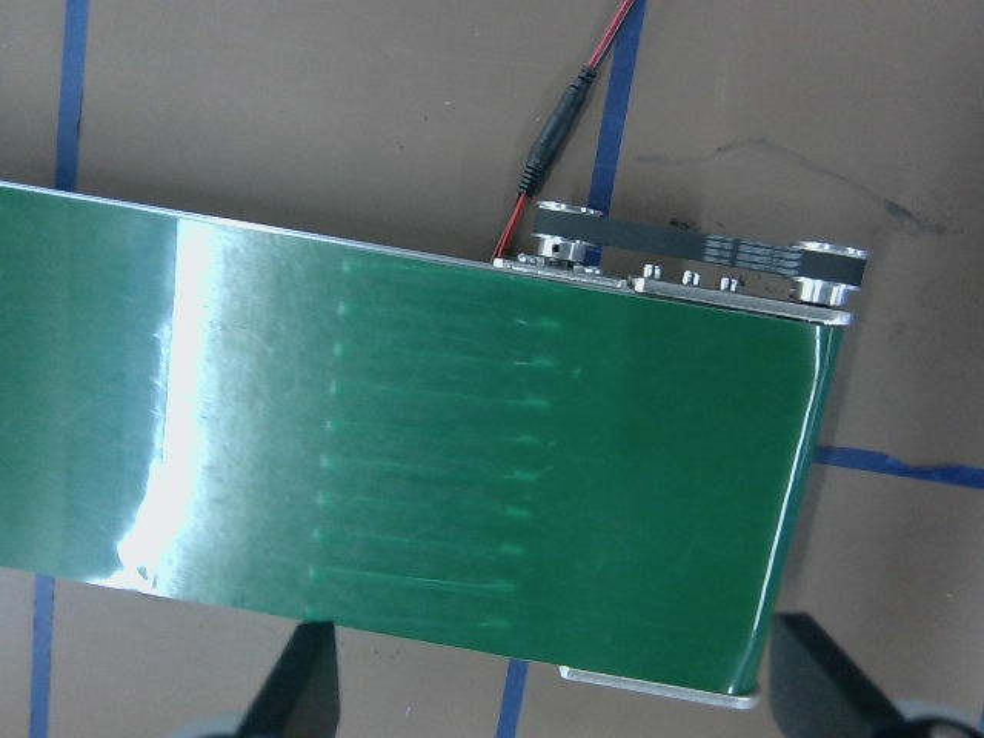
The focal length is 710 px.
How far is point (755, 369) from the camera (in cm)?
25.7
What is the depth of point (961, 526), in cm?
33.8
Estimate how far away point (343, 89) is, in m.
0.31
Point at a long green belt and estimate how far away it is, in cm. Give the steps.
Position in the image: (480, 457)
Opposite edges: (355, 626), (421, 255)
Size in the image = √((421 - 355)² + (626 - 255)²) = 377 px
Actual size ≈ 14.5 cm
Distance = focal length × actual size / size in the image = 710 × 14.5 / 377 = 27.3 cm
